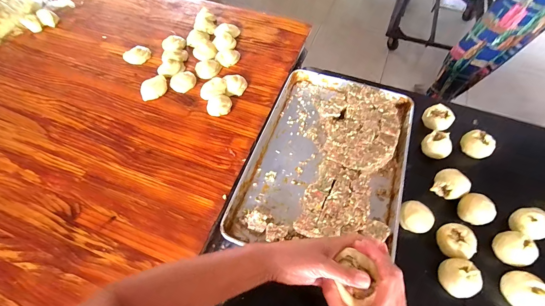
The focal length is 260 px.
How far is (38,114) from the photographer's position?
835mm

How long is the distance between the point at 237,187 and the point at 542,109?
2023 millimetres

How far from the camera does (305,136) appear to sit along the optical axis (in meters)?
0.807

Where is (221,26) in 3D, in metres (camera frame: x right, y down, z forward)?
(-0.199, -0.489, 0.999)

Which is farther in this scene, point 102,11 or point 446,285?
point 102,11

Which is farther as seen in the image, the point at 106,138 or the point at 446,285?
the point at 106,138

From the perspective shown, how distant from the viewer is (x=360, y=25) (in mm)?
2058

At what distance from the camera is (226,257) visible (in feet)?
1.094

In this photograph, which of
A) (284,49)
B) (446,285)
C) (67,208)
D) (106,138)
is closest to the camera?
(446,285)

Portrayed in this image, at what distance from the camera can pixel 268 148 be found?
2.564 feet

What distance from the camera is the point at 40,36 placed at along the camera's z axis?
1040 millimetres

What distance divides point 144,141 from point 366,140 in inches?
25.23

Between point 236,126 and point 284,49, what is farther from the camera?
point 284,49

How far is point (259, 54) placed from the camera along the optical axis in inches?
36.68

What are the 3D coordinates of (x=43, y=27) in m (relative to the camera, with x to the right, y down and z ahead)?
(-0.920, -0.503, 1.039)

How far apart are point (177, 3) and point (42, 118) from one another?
27.43 inches

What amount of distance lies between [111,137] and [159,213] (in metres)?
0.304

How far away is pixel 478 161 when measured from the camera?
2.485 ft

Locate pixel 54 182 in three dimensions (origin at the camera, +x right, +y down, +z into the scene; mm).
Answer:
(-586, 81, 695)

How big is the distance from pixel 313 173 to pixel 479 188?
19.24 inches

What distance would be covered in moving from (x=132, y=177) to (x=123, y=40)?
2.119ft

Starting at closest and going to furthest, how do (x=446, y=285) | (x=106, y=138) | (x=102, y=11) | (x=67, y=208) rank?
(x=446, y=285) → (x=67, y=208) → (x=106, y=138) → (x=102, y=11)

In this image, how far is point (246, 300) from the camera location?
0.591m
